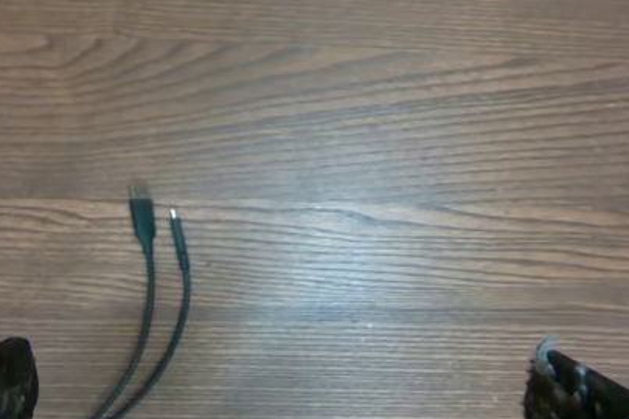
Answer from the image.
**Should the end effector go left or right so it's aligned with the small connector located at (140, 202)?**
Left

**How far forward, along the gripper's axis, is the small connector located at (140, 202) from the tips of the jaws? A rough figure will do.**
24 cm

